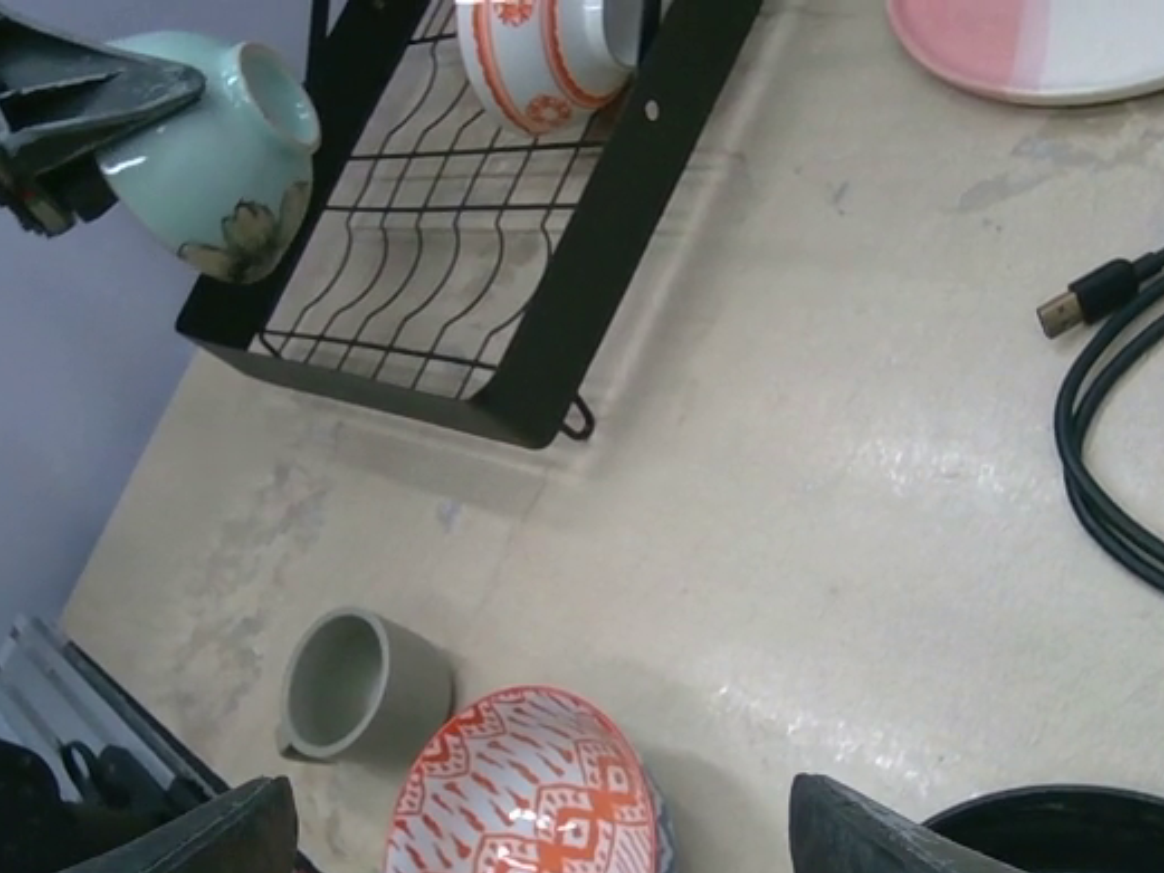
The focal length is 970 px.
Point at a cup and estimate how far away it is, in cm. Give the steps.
Location: (389, 693)
Edge pixels: (286, 680), (451, 695)
Size in pixels = √((451 − 286)² + (695 − 680)²) = 166 px
Real size ≈ 7.5 cm
Depth = focal length × real size / size in pixels = 970 × 7.5 / 166 = 43.8 cm
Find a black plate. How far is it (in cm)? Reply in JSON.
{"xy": [1133, 849], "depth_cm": 26.0}
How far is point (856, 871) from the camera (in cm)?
11.2
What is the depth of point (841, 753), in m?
0.33
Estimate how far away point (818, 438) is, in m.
0.38
